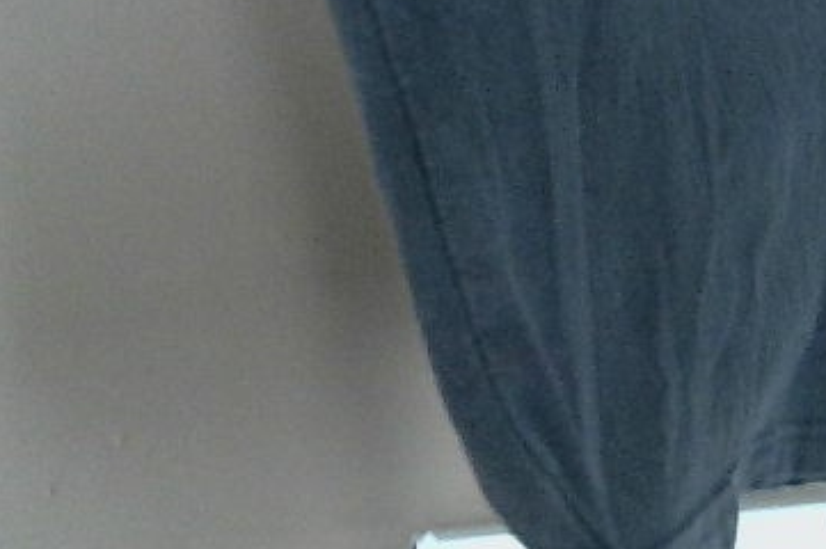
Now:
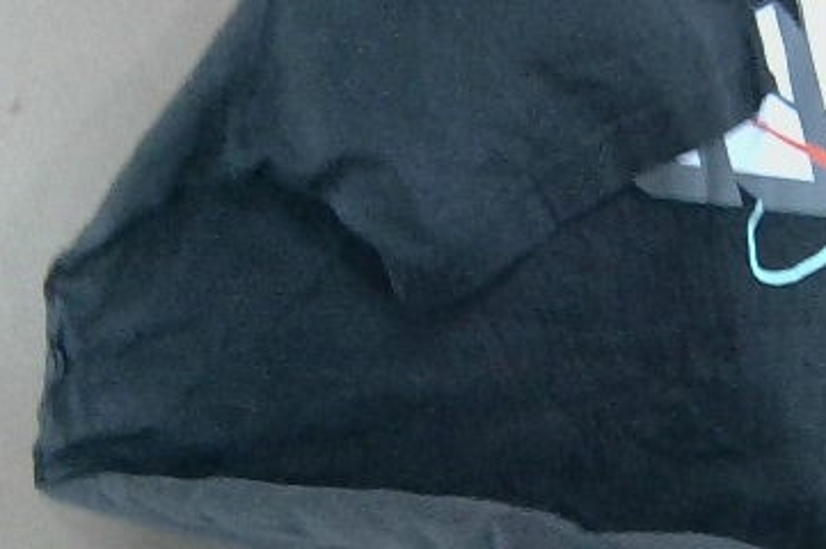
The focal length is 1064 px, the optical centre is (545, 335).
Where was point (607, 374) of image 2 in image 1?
out of view
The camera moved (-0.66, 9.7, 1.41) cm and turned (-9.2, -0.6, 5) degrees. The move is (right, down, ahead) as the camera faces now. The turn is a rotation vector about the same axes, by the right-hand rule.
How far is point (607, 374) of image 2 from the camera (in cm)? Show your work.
Match in image 1: out of view, so can't triangulate
Depth: about 40.6 cm
